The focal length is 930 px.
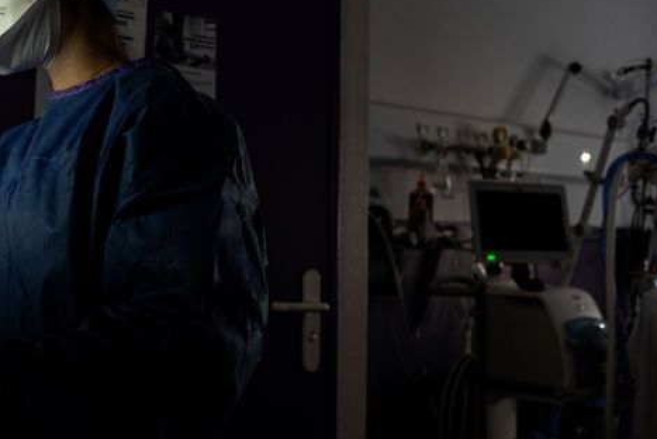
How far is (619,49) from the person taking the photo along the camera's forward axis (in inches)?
174

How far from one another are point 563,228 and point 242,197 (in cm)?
222

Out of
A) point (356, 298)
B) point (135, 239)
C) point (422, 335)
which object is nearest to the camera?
point (135, 239)

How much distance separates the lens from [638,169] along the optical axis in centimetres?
308

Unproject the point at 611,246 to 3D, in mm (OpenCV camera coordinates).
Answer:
(855, 83, 2788)

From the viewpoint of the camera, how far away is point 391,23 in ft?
11.2

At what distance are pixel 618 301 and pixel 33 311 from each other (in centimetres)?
273

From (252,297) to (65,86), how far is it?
16.2 inches

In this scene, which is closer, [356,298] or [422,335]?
[356,298]

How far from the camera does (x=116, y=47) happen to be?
1.22 metres

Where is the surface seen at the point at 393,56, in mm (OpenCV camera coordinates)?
(239, -598, 3406)

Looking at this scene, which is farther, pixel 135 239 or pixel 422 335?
pixel 422 335

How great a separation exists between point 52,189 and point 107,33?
256 mm

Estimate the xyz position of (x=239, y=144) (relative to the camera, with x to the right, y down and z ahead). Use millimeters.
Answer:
(-100, -85, 1056)

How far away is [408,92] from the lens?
3.46m

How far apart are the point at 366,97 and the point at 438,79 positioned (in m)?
1.30

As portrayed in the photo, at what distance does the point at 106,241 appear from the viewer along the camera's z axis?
3.22 ft

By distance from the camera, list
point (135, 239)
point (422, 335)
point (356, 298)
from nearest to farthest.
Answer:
1. point (135, 239)
2. point (356, 298)
3. point (422, 335)

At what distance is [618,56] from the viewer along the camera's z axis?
14.4ft

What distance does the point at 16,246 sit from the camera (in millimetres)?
1065

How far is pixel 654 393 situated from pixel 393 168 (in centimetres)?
134

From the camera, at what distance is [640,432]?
7.63 ft
